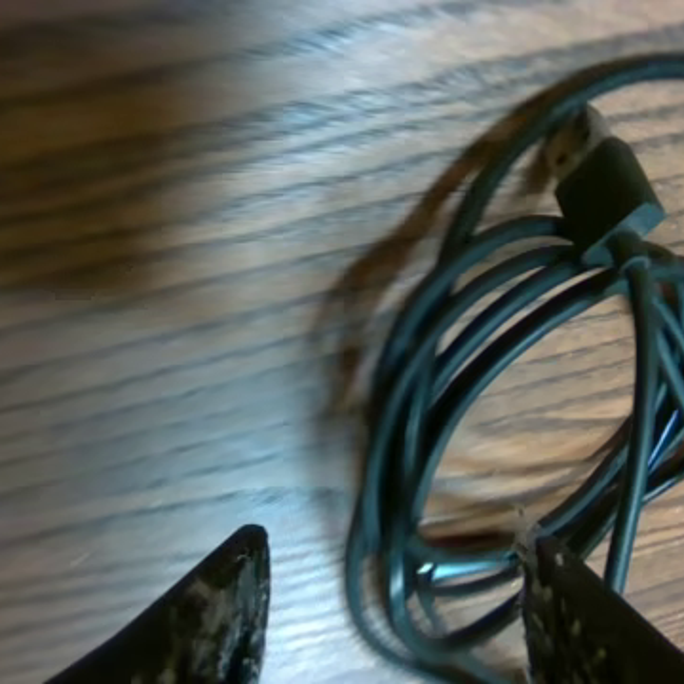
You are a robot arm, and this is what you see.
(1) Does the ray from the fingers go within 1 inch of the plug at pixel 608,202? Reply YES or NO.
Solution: NO
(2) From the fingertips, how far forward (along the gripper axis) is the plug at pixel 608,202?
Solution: about 45 millimetres
